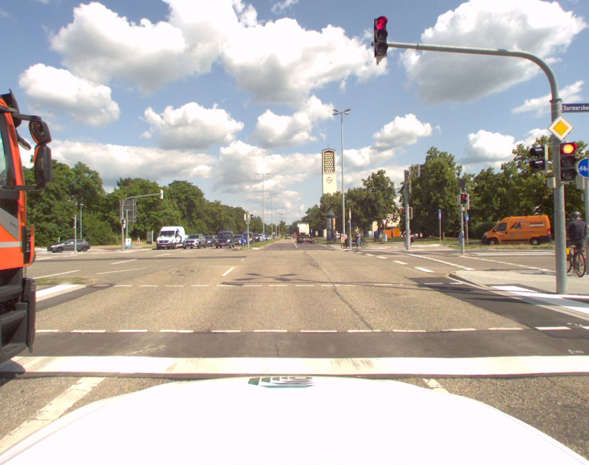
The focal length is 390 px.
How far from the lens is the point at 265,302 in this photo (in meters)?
8.17

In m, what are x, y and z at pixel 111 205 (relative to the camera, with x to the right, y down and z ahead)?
(-29.72, -4.22, 61.86)

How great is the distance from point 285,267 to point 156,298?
282 inches

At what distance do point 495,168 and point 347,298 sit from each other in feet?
191

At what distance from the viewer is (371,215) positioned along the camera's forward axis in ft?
178

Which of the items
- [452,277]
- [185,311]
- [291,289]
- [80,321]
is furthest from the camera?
[452,277]

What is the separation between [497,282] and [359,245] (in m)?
24.5

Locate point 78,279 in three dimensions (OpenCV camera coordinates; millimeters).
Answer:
(-6308, 1364, 11109)

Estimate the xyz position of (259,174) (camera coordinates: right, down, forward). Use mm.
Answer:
(-5410, -8513, 57759)

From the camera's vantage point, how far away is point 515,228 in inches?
1296

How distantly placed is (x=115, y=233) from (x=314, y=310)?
6227 centimetres

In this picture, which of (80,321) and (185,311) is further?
(185,311)

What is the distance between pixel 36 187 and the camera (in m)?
3.82

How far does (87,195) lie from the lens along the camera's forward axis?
6017cm

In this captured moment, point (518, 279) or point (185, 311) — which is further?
point (518, 279)

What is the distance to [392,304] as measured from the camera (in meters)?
7.97

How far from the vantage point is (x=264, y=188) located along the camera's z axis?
58.0 m

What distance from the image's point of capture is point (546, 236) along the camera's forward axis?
104ft

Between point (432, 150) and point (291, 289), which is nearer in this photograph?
point (291, 289)

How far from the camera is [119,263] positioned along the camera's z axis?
62.8 ft

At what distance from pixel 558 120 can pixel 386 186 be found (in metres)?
45.7

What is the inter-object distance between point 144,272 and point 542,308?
11.8 meters

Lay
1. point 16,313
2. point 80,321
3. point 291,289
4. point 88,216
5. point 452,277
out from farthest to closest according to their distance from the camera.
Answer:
point 88,216 > point 452,277 > point 291,289 > point 80,321 > point 16,313
